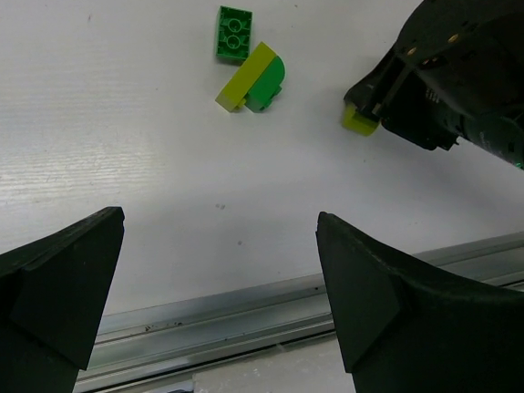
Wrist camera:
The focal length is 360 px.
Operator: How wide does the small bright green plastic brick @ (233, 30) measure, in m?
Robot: I'd say 0.032 meters.
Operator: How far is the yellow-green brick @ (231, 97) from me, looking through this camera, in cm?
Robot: I'd estimate 32.1 centimeters.
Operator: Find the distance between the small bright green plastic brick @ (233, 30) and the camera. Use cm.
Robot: That's 34.3 centimeters.
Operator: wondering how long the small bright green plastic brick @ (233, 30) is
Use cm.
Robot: Looks like 5.0 centimeters.
